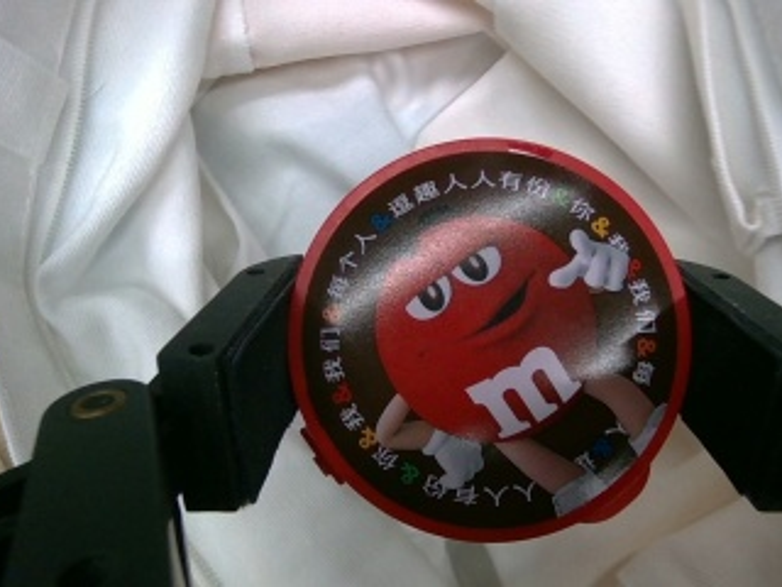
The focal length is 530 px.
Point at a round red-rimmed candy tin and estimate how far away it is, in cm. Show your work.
Pixel: (492, 338)
Endpoints: (491, 140), (491, 539)
Size in pixels = 539 - 140 = 399 px
True size ~ 6.5 cm
Distance from the camera = focal length * true size / size in pixels = 530 * 6.5 / 399 = 8.6 cm
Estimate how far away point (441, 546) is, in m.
0.157
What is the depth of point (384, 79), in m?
0.208
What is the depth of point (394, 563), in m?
0.141
